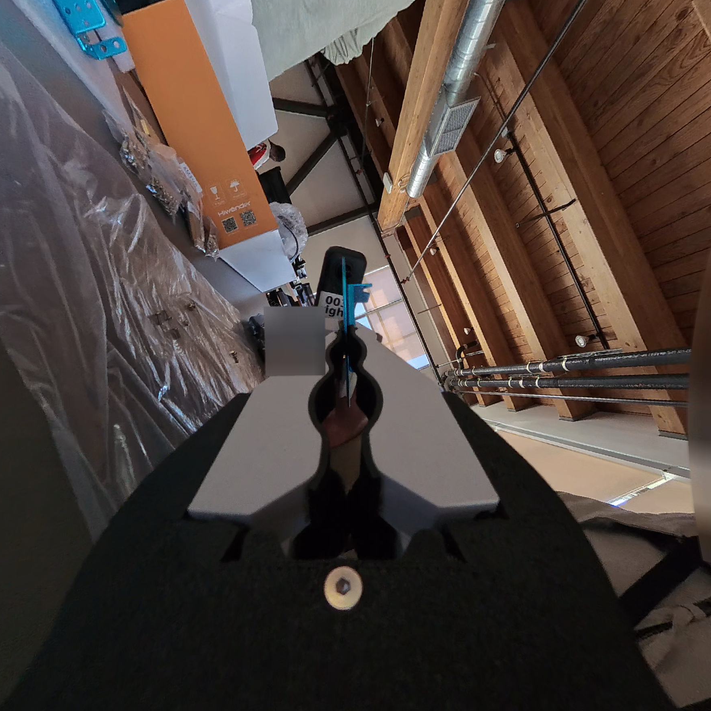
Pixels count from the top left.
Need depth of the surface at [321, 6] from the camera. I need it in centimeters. The surface at [321, 6] appears at a camera distance of 71.0 cm.
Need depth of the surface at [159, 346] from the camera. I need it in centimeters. The surface at [159, 346] appears at a camera distance of 18.0 cm.
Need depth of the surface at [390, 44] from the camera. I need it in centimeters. The surface at [390, 44] appears at a camera distance of 484.9 cm.
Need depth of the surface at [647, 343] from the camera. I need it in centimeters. The surface at [647, 343] appears at a camera distance of 258.4 cm.
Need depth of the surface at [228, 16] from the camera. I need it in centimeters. The surface at [228, 16] appears at a camera distance of 69.8 cm.
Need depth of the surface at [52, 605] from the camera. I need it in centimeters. The surface at [52, 605] appears at a camera distance of 7.8 cm.
